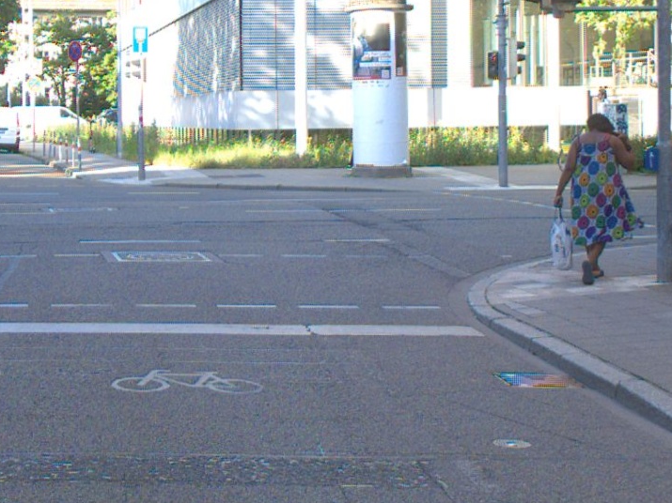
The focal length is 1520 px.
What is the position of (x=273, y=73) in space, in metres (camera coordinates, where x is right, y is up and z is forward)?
(-1.93, 5.26, 46.99)

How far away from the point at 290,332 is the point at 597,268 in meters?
4.37

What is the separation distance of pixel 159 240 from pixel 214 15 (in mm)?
34850

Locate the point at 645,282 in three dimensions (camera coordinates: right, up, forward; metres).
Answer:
(2.71, -0.25, 13.75)

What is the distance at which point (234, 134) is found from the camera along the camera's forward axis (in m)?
49.2

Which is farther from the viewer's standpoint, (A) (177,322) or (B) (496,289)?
(B) (496,289)

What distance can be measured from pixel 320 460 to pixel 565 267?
7670mm

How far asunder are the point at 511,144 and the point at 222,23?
12.8m

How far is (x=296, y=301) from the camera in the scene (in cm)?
1310

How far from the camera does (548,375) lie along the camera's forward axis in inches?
384

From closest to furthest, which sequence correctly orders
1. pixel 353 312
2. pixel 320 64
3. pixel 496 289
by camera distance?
pixel 353 312, pixel 496 289, pixel 320 64

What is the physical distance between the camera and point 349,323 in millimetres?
11826

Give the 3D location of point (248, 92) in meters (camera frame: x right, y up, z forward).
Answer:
(-2.70, 4.69, 46.73)

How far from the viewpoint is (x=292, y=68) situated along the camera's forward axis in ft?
154

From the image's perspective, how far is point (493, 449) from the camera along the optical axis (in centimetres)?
756

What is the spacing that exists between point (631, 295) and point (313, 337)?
3170mm

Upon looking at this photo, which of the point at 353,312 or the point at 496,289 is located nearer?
the point at 353,312

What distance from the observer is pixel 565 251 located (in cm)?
1443

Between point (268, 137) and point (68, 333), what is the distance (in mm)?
37261

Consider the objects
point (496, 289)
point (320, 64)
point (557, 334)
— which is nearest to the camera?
point (557, 334)

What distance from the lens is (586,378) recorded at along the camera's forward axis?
9.87 m

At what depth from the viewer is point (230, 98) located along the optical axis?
48.2 meters
